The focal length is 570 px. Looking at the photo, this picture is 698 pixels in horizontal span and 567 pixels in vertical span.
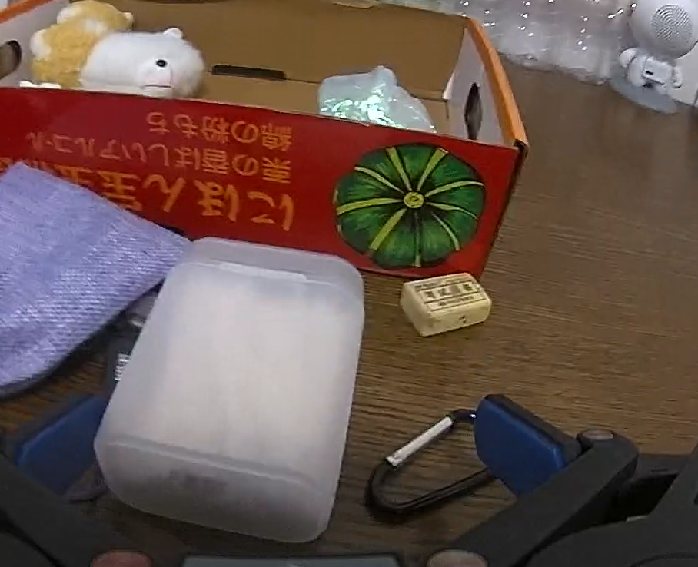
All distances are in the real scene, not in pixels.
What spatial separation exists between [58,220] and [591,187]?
1.037 ft

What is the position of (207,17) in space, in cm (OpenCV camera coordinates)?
(-10.6, -20.5, 39.5)

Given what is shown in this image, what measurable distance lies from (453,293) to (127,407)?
140 millimetres

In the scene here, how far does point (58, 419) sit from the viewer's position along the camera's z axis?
10.4 cm

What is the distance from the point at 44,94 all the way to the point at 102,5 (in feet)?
0.671

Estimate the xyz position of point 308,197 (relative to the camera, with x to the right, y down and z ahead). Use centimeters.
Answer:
(-1.6, -3.4, 22.8)

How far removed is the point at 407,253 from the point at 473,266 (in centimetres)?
3.0

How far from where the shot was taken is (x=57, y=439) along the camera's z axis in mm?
100

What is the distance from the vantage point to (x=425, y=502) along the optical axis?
165 millimetres

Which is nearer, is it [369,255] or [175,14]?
[369,255]

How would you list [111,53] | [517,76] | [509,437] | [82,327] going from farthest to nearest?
[517,76] > [111,53] > [82,327] > [509,437]

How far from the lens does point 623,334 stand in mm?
242

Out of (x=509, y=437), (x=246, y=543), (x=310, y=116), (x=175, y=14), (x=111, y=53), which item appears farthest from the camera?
(x=175, y=14)

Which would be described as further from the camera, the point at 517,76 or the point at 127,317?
the point at 517,76

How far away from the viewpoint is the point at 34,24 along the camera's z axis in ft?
1.153

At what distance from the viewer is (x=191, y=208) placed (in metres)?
0.239

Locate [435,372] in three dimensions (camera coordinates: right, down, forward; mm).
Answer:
(33, 33, 213)

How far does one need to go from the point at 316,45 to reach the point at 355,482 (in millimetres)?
335

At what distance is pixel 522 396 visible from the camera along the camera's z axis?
20.8 centimetres

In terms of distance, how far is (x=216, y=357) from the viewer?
0.472ft

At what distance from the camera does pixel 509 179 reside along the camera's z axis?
0.697ft

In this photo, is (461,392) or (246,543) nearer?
(246,543)

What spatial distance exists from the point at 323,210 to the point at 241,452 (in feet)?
0.406
